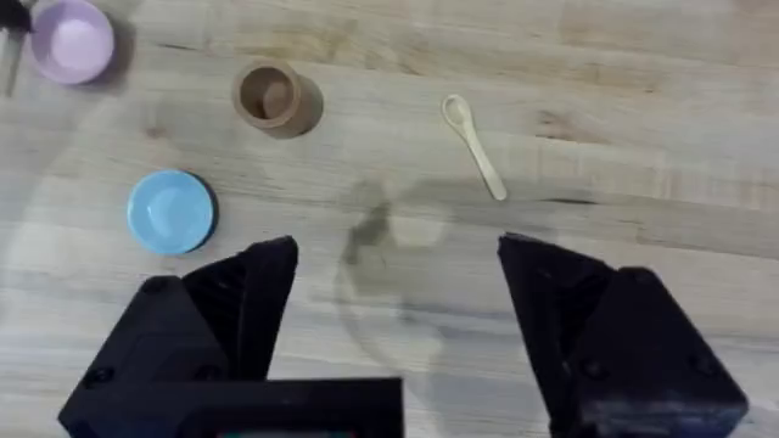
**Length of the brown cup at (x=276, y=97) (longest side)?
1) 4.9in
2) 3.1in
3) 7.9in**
2

